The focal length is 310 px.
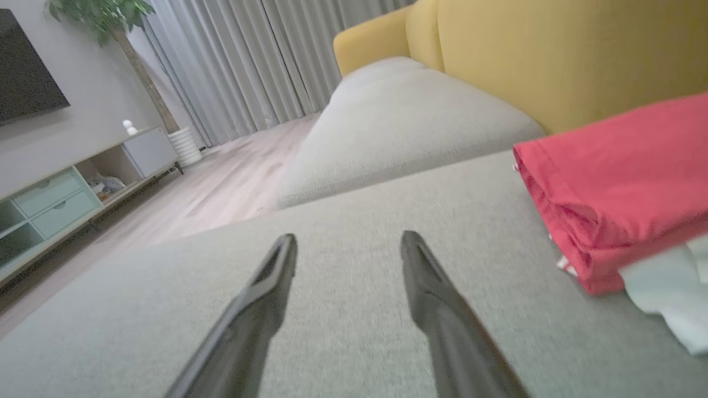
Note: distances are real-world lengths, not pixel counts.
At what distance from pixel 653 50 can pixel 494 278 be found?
1.525ft

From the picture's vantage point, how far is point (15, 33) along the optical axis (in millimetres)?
1964

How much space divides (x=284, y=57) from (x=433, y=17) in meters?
2.42

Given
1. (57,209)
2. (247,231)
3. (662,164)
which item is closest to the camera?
(662,164)

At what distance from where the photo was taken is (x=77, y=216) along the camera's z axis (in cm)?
185.0

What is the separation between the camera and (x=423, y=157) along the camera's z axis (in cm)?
57.1

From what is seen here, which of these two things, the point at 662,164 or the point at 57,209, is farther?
the point at 57,209

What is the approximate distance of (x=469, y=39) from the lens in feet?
3.19

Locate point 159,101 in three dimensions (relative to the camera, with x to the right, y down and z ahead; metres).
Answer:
(-1.945, -0.973, 3.016)

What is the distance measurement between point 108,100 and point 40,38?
61.5 cm

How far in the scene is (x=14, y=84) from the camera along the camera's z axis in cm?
188.2

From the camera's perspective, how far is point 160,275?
37.3cm

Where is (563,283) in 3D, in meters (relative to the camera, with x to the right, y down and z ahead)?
(0.131, 0.053, 0.190)

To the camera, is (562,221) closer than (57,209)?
Yes

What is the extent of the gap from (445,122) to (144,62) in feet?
12.40

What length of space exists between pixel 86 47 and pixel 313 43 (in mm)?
2100

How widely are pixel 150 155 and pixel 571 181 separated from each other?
119.34 inches

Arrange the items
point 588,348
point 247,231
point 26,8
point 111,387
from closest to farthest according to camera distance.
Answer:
point 588,348 → point 111,387 → point 247,231 → point 26,8

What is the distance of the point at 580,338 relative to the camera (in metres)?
0.16

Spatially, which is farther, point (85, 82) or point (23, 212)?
point (85, 82)

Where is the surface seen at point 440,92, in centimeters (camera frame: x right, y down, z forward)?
(23.4, -29.1, 86.0)

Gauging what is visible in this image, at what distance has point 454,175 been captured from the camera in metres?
0.37

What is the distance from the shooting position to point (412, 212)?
31.5cm
